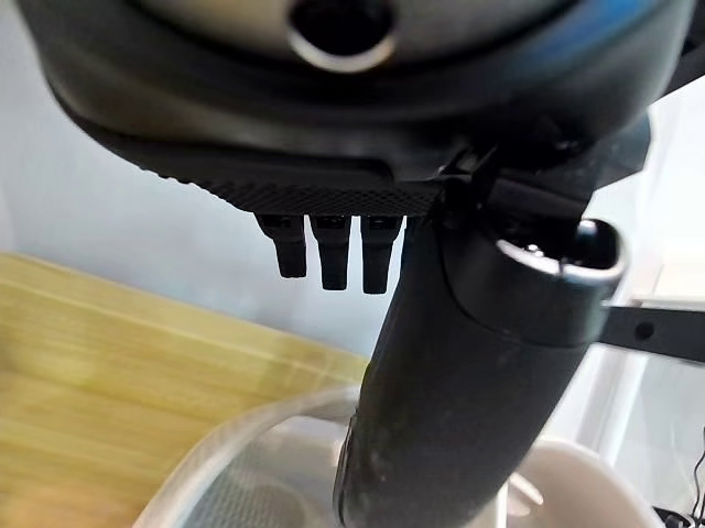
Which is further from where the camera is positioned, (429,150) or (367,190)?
(367,190)

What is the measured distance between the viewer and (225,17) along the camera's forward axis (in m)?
0.04

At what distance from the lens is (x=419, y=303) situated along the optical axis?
6.0 centimetres

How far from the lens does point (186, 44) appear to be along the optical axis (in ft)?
0.13

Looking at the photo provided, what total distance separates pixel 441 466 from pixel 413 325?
34mm

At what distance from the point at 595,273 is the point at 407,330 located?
31 mm

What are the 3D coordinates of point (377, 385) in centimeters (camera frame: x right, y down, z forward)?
(0.2, 2.3, 7.2)

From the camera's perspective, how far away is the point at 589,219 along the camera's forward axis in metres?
0.05

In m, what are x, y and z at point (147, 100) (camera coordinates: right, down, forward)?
(-0.030, -0.024, 0.045)

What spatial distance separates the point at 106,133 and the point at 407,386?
0.07 m

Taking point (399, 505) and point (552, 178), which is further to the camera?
point (399, 505)

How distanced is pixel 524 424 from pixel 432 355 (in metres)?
0.02

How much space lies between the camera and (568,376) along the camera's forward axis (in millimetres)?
59

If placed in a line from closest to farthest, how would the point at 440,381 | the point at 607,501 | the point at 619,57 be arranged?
1. the point at 619,57
2. the point at 440,381
3. the point at 607,501

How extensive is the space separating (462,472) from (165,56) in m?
0.09

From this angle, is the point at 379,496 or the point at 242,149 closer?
the point at 242,149

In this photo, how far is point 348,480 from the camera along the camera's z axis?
0.09 m

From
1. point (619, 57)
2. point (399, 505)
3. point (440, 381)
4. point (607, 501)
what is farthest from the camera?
point (607, 501)

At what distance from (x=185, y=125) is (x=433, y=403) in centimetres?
6.2

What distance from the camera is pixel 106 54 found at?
0.04 m

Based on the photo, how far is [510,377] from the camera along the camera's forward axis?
0.06 m

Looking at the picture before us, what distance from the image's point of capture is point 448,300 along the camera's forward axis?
0.182ft

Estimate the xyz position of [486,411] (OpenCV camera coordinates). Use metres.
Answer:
(0.022, 0.024, 0.061)
